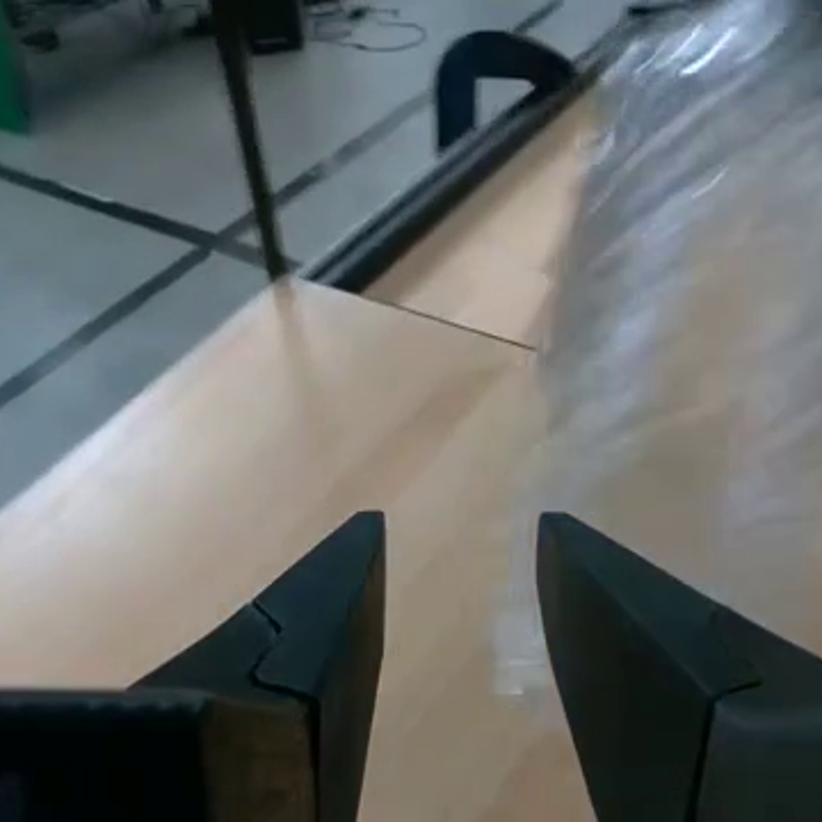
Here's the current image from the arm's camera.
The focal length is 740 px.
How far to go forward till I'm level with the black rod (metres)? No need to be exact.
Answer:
0.20 m or so.
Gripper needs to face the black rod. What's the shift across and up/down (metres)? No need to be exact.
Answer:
Adjust 0.07 m to the left and 0.05 m up.
